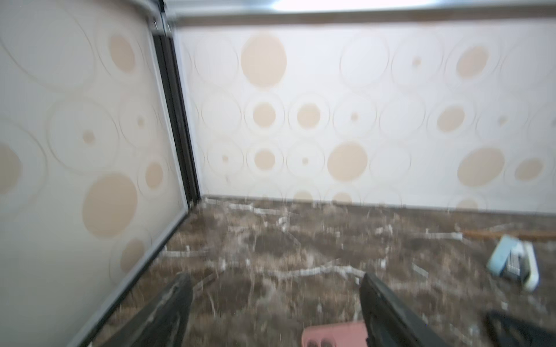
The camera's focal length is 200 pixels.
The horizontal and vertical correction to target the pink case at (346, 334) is 9.3 centimeters right and 19.9 centimeters down.
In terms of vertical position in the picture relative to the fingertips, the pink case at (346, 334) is further down.
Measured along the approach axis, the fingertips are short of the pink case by 7.5 centimeters.
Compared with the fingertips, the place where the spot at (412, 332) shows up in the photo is lower.
